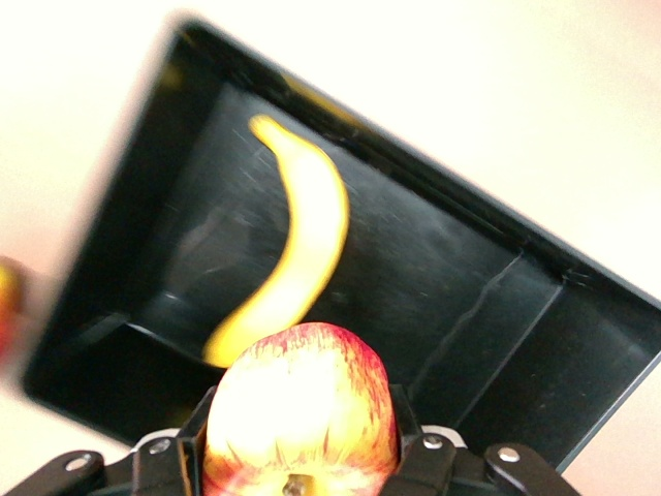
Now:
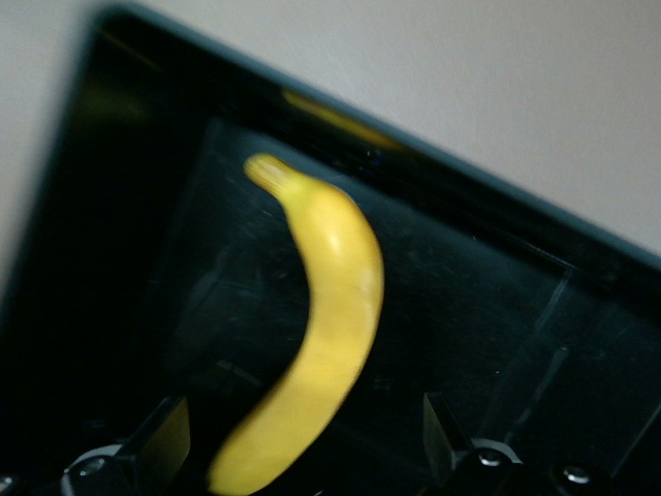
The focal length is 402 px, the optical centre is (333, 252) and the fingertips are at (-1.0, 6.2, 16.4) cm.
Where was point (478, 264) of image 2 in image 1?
[416, 213]
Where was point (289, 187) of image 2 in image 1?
[283, 143]
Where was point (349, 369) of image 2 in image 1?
[318, 276]
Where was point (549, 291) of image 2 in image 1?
[465, 237]
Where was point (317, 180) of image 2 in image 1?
[305, 141]
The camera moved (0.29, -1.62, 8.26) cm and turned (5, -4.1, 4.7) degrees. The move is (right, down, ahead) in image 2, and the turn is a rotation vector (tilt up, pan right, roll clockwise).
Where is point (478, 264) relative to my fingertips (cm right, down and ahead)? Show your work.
Same point in image 1: (416, 213)
Lens distortion: small
With the camera's turn undone = (416, 213) rotated by (-5, 4.1, -4.7) degrees = (444, 240)
Parallax in x = 444 - 478 = -34 px
Pixels from centre = 444 - 333 = 111 px
Depth = (focal length · move right - pixels from centre · move ahead) / parallax = (402 · 0.29 - 111 · 8.26) / (-34) = (116.58 - 916.86) / (-34) = -800.28 / (-34) = 23.5 cm
Right of the camera = (x - centre x) · depth / focal length = (478 - 333) · 23.5 / 402 = 8.5 cm
Down from the camera = (y - centre y) · depth / focal length = (264 - 252) · 23.5 / 402 = 0.7 cm
Offset = (right, down, depth) - fingertips = (8.5, 0.7, 23.5) - (-1.0, 6.2, 16.4) = (9.5, -5.5, 7.1) cm
If I closed now, would that point be between the fingertips? no
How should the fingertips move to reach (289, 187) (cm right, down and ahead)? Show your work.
Same point in image 1: (283, 143)
Lens distortion: small, but the shift is too small to rely on once the turn is undone
Depth ≈ 20.7 cm
Right of the camera = (x - centre x) · depth / focal length = (289 - 333) · 20.7 / 402 = -2.3 cm
Down from the camera = (y - centre y) · depth / focal length = (187 - 252) · 20.7 / 402 = -3.3 cm
Offset = (right, down, depth) - fingertips = (-2.3, -3.3, 20.7) - (-1.0, 6.2, 16.4) = (-1.3, -9.5, 4.3) cm
If I closed now, would that point be between the fingertips? no
